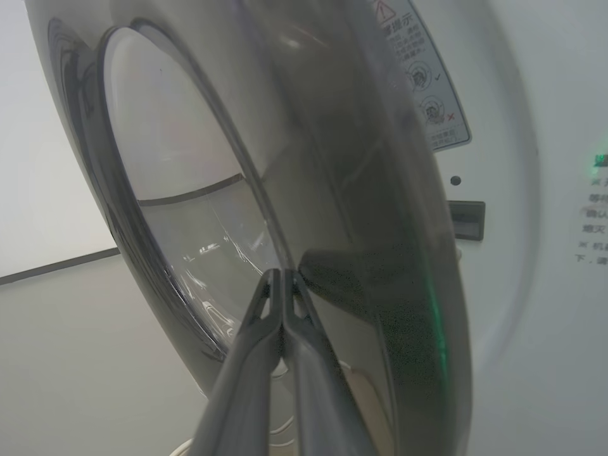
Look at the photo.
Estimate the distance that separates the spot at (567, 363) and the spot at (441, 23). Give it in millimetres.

188mm

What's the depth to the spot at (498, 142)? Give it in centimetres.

16.6cm

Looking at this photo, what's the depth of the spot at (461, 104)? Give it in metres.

0.169m

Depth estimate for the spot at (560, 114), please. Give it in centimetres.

14.0cm

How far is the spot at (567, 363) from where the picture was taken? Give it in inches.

6.8in

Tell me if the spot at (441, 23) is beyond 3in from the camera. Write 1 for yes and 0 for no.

1

